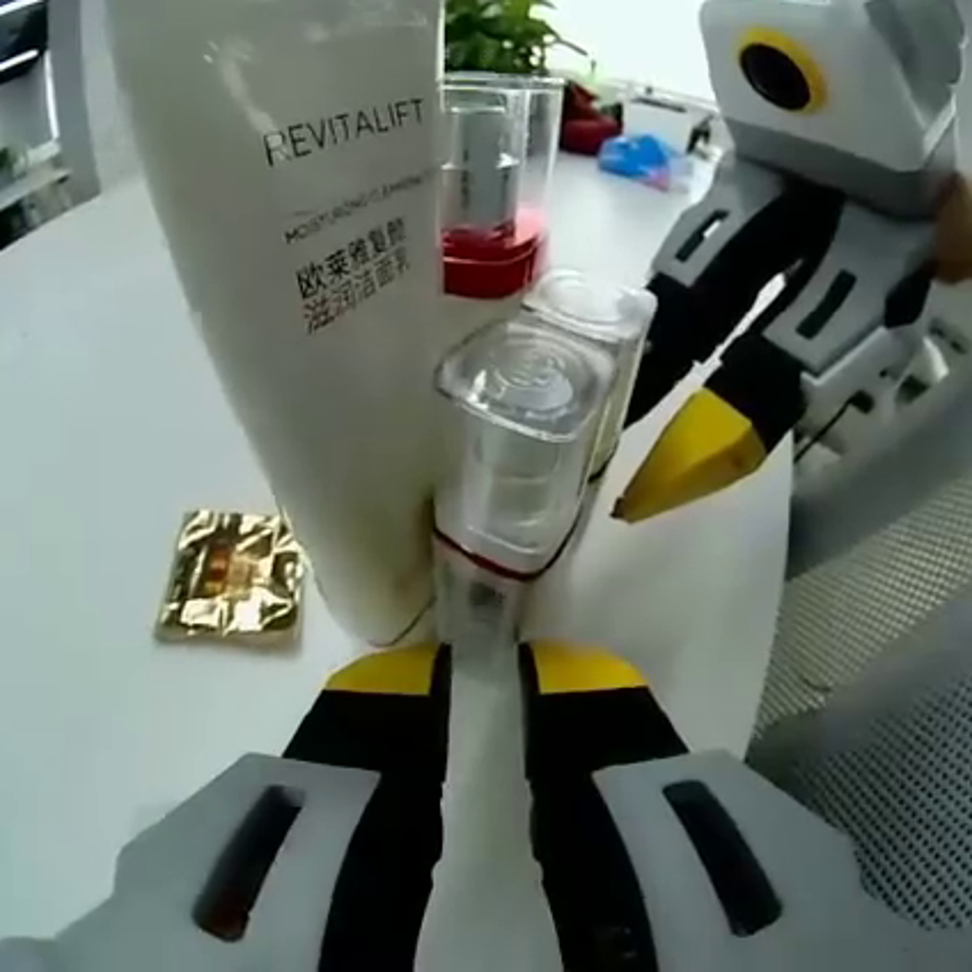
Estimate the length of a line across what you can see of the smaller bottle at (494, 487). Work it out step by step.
True size ≈ 2.7 cm
Endpoints: (443, 474), (578, 509)
Size in pixels = sqrt((578 - 443)^2 + (509 - 474)^2) = 139 px
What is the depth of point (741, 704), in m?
0.14
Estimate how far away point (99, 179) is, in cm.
165.0
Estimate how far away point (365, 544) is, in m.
0.10
